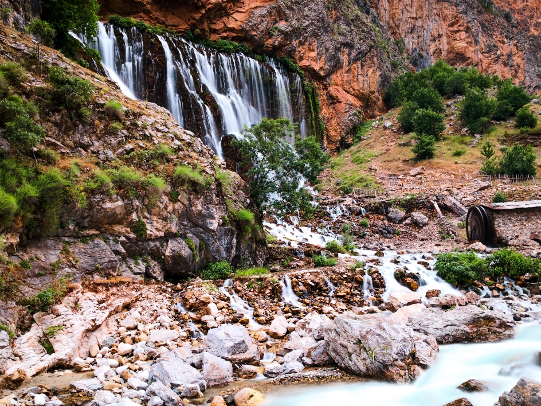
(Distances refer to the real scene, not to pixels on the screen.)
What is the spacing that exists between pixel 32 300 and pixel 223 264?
6.55 meters

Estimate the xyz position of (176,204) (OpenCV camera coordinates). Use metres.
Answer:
(-3.33, 0.05, 12.93)

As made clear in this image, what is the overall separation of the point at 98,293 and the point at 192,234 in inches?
165

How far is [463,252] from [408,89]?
109ft

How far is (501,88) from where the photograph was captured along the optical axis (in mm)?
47264

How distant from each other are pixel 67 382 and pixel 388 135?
42.3 m

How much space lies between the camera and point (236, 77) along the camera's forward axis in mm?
33874

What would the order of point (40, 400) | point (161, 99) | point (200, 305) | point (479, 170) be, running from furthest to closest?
point (479, 170) > point (161, 99) > point (200, 305) > point (40, 400)

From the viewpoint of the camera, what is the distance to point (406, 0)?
2389 inches

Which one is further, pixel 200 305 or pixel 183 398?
pixel 200 305

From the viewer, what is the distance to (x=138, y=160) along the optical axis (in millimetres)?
12556

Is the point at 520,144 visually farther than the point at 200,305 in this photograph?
Yes

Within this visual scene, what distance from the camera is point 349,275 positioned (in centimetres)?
1515

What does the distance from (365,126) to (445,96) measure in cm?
1106

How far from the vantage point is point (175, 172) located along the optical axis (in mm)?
13023

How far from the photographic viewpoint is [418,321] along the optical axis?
1035 cm

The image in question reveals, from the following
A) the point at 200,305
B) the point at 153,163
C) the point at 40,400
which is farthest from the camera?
the point at 153,163

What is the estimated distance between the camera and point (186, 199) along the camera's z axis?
1326 centimetres

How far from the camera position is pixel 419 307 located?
479 inches

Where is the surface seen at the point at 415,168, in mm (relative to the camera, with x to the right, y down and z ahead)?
(13754, -3255, 35711)

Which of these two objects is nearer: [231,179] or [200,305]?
[200,305]

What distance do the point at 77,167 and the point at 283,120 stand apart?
975cm

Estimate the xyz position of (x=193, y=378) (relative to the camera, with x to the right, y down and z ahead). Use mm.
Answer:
(-1497, 3399, 7139)
